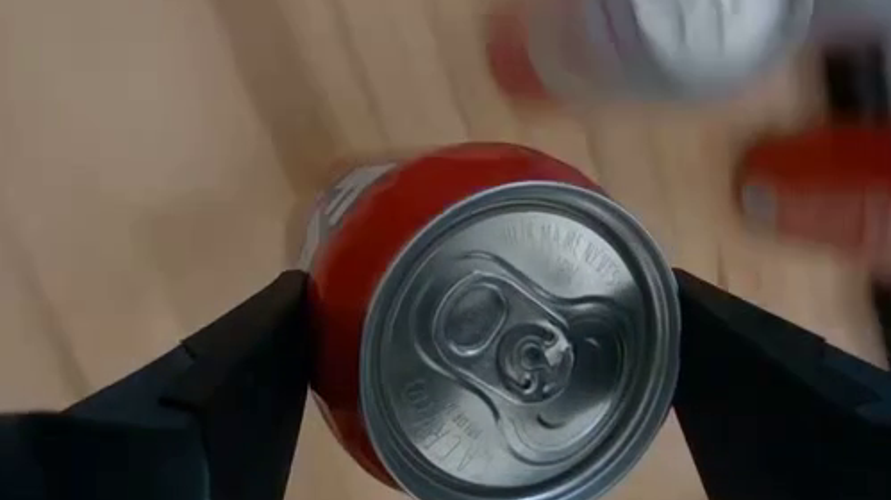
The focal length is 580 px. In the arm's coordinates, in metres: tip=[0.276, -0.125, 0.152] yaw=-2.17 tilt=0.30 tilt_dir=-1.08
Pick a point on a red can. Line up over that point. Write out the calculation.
Red can: at (872, 191)
Where the gripper would land: (474, 292)
Offset right in the picture ≈ 0.177 m
Offset up in the picture ≈ 0.009 m
Picture right, in the arm's axes = (cos(yaw), sin(yaw)) = (cos(-2.17), sin(-2.17)) = (-0.564, -0.826)
Picture up, in the arm's axes = (-sin(yaw), cos(yaw)) = (0.826, -0.564)
Move = offset right × picture right + offset up × picture up = 0.177 × (-0.564, -0.826) + 0.009 × (0.826, -0.564) = (-0.092, -0.151) m
Goal = tip + move = (0.276, -0.125) + (-0.092, -0.151) = (0.184, -0.276) m
Distance to move = √((-0.092)² + (-0.151)²) = 0.177 m
Lined up already (within 0.02 m)? 0.177 ≥ 0.02, so no
